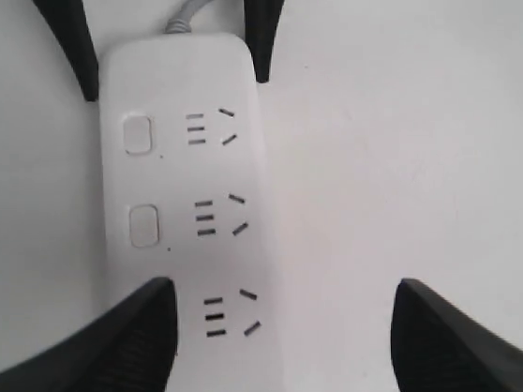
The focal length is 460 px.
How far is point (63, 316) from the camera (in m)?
0.208
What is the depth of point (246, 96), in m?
0.212
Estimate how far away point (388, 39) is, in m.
0.257
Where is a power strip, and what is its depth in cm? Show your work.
Position in the image: (186, 213)
Opposite edges: (106, 252), (272, 238)
Apparent size = sqrt((272 - 106)**2 + (252 - 238)**2) = 167 px
Real size ~ 6.8 cm
Distance = focal length * real size / apparent size = 460 * 6.8 / 167 = 18.7 cm
